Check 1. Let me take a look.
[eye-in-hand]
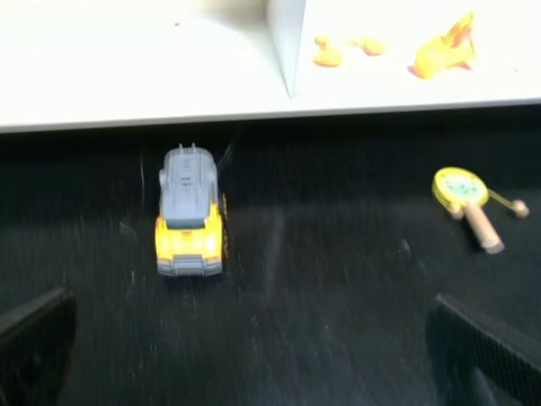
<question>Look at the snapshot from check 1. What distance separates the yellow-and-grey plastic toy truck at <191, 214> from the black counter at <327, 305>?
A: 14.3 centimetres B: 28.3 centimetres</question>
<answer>A</answer>
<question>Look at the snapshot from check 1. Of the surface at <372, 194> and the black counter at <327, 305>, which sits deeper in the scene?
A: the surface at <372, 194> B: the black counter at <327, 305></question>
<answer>A</answer>
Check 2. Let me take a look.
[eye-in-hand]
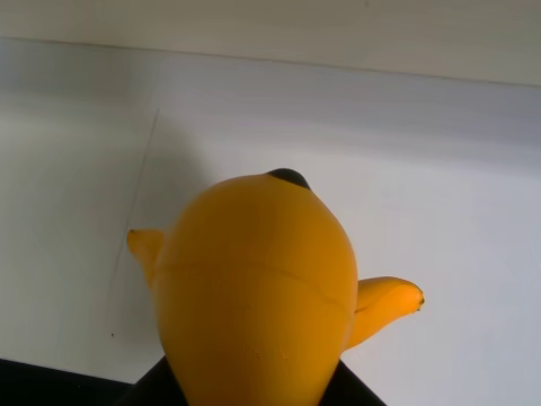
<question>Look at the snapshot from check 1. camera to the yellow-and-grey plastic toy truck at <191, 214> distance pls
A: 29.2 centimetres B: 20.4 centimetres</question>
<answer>A</answer>
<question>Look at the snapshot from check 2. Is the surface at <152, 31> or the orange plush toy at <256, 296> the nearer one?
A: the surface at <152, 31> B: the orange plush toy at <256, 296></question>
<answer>B</answer>
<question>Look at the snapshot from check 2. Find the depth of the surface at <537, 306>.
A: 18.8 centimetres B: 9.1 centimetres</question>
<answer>A</answer>
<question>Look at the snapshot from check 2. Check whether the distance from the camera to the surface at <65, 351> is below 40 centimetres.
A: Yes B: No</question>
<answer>A</answer>
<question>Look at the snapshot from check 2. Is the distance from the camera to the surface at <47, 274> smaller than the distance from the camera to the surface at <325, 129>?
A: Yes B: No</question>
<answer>A</answer>
